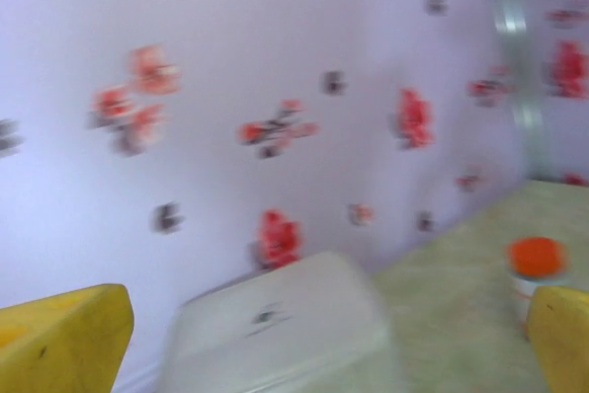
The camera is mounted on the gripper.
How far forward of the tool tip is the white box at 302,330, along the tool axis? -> 21.7 cm.
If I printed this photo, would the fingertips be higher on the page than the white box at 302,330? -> Yes.
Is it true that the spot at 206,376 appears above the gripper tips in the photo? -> No.
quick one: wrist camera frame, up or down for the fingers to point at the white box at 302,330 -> Down.
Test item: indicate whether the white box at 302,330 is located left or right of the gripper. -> Left.
